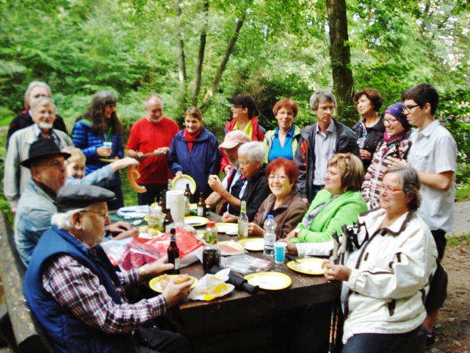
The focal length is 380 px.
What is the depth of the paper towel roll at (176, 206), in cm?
353.7
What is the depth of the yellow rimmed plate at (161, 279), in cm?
238.1
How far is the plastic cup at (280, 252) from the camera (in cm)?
270.5
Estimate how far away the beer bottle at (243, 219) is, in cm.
325.2
